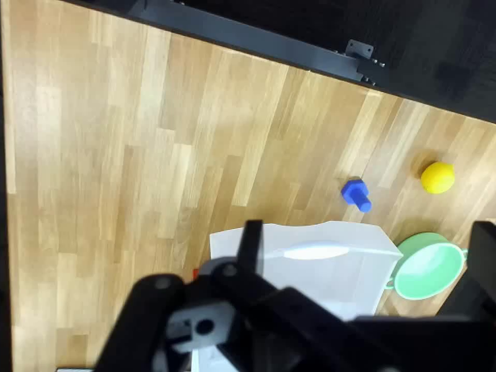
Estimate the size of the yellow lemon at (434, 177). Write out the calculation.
Actual size ≈ 5.6 cm
Endpoints: (421, 177), (454, 177)
Size in the image = 454 - 421 = 33 px
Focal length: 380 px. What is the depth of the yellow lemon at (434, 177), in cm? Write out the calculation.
Distance from the camera = focal length * actual size / size in the image = 380 * 5.6 / 33 = 64.5 cm
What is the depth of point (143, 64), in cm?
49.6
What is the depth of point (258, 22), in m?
1.215
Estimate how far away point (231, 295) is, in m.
0.104
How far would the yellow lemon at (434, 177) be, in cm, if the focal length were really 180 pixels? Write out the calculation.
Distance from the camera = focal length * actual size / size in the image = 180 * 5.6 / 33 = 30.5 cm
